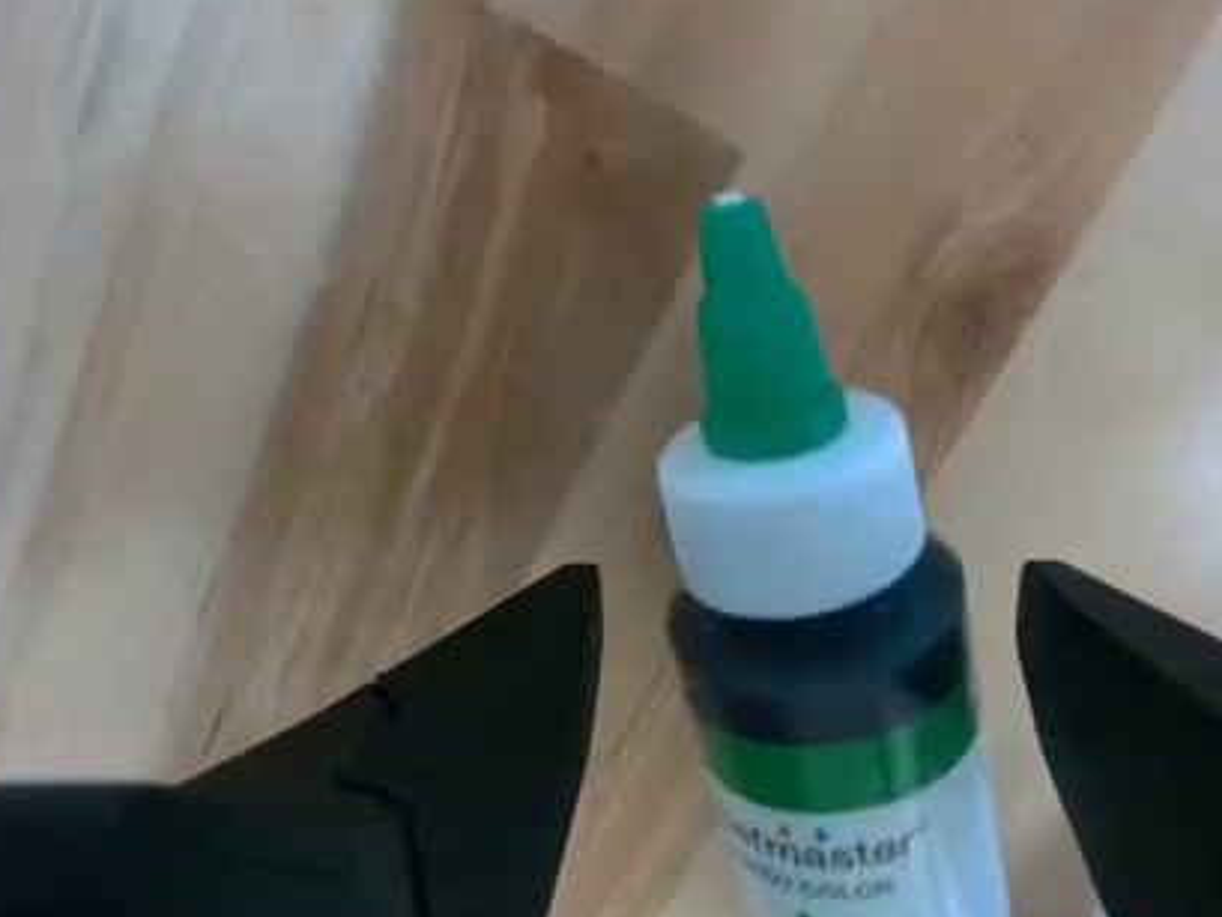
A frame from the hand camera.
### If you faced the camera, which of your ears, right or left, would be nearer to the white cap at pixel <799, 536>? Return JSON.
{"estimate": "left"}

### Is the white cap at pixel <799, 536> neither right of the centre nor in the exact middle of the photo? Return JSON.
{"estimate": "no"}

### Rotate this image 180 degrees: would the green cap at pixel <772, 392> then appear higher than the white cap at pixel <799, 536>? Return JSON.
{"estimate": "no"}

